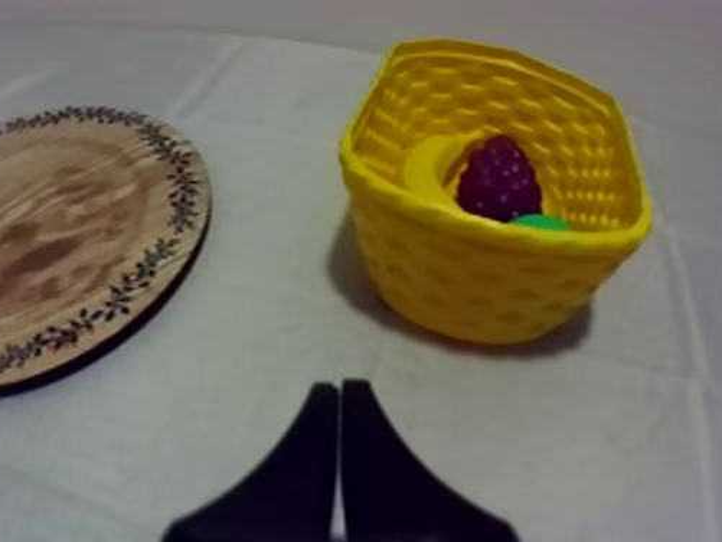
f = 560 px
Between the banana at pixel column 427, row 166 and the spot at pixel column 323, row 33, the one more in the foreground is the banana at pixel column 427, row 166.
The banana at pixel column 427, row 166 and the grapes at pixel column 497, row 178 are 53 millimetres apart.
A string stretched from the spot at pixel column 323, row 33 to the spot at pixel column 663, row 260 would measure 437 millimetres.
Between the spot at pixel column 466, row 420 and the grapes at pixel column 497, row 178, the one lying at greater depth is the grapes at pixel column 497, row 178.
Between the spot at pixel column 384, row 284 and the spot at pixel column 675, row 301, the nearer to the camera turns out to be the spot at pixel column 384, row 284.
